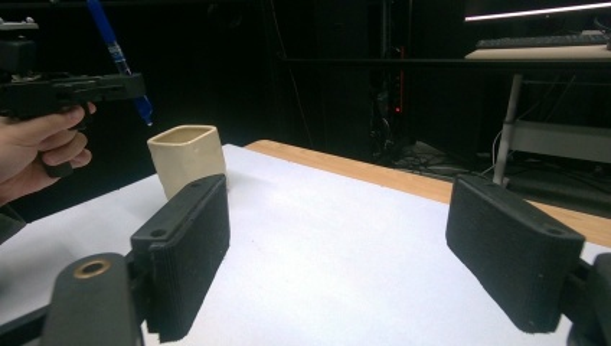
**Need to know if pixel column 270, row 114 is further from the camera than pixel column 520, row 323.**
Yes.

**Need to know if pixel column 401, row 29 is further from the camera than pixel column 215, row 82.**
Yes.

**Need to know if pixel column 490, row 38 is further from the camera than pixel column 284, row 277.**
Yes.

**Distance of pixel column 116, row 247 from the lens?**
0.41 metres.

